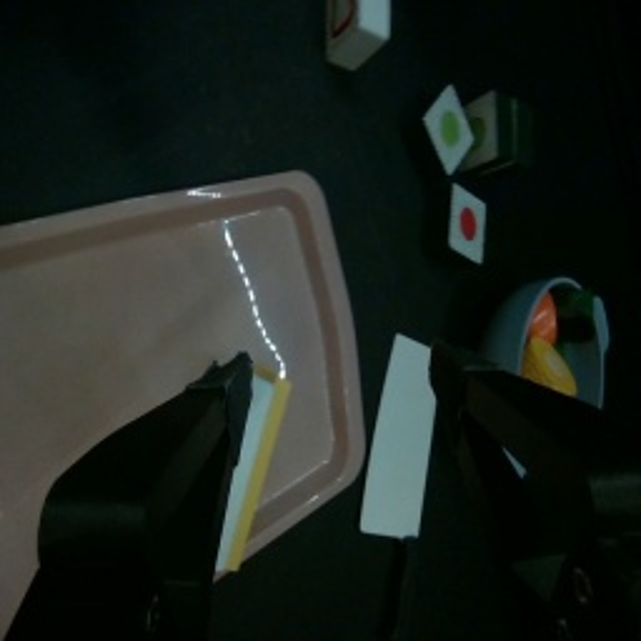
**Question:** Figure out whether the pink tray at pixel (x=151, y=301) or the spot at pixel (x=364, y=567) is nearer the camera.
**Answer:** pink tray at pixel (x=151, y=301)

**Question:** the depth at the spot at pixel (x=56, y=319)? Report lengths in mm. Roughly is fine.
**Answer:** 177

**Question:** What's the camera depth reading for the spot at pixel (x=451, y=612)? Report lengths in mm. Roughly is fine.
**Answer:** 309

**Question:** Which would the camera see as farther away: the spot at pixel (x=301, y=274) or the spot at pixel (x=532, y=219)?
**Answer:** spot at pixel (x=532, y=219)

